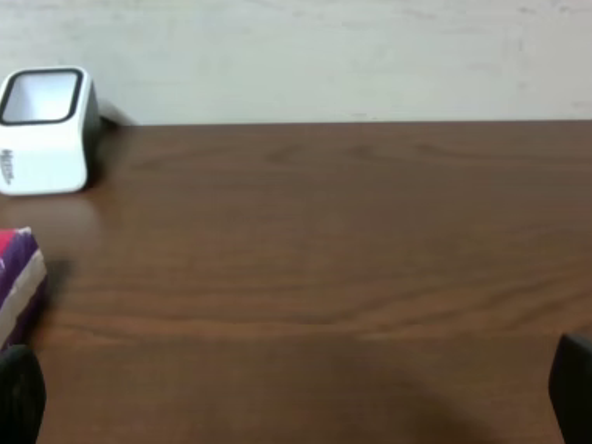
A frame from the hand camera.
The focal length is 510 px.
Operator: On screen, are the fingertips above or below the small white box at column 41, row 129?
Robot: below
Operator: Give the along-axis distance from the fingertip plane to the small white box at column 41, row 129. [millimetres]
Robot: 362
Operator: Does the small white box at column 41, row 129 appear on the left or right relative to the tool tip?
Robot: left
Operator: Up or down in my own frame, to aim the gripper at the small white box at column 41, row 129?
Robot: down
